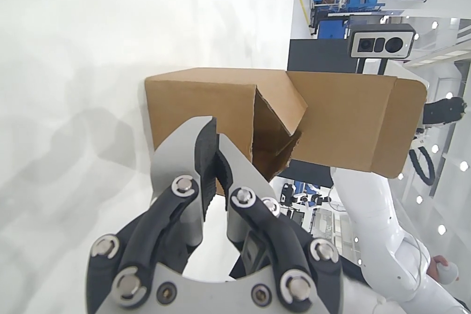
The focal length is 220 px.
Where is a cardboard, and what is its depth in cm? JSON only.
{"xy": [358, 122], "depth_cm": 17.0}
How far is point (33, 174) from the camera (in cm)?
10.4
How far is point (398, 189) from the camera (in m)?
6.103
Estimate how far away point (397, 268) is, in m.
0.401
